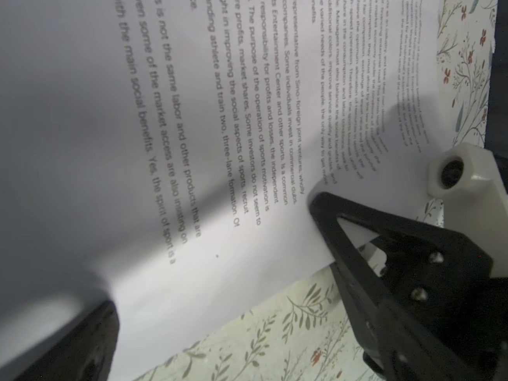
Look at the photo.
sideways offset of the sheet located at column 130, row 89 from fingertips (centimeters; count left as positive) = 4
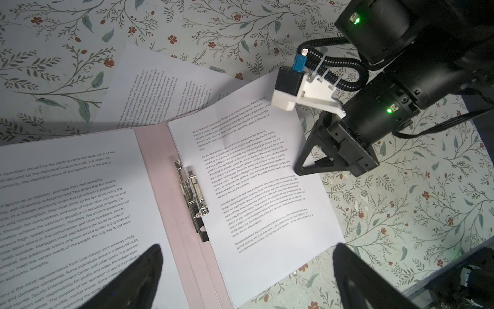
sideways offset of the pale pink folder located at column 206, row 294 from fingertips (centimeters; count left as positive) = 6
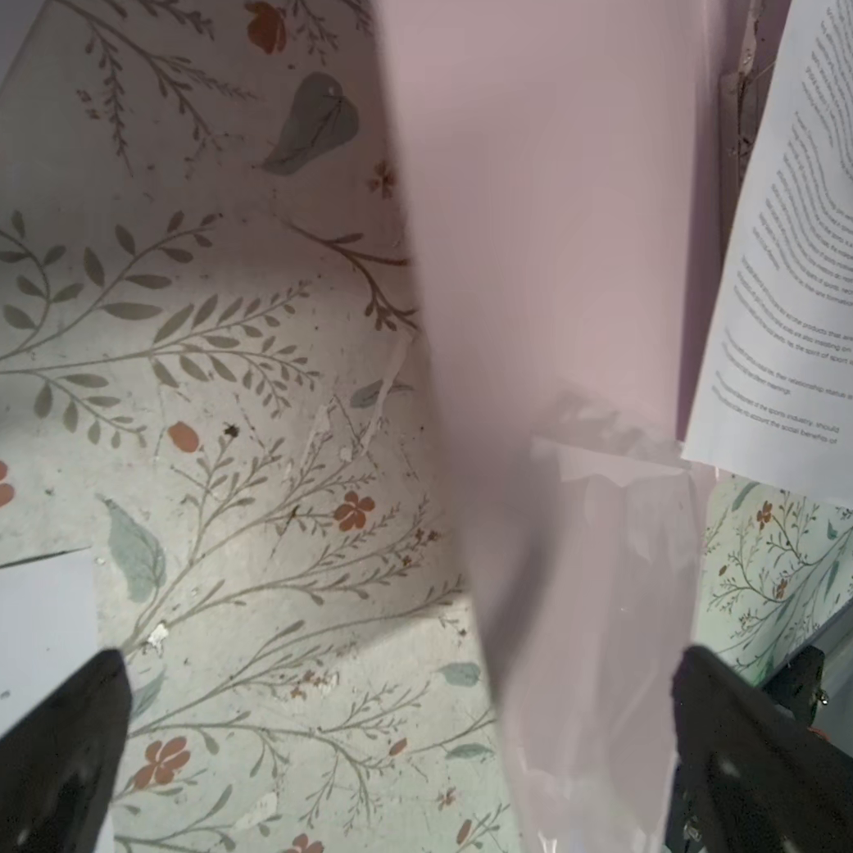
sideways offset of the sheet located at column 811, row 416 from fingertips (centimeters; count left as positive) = -23
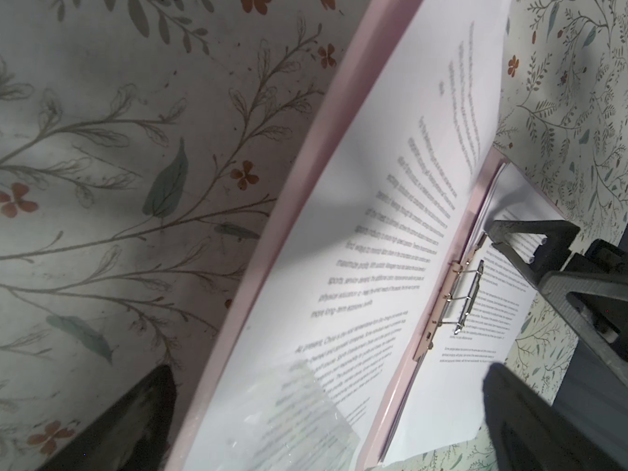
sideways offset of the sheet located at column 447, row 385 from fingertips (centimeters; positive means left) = -13
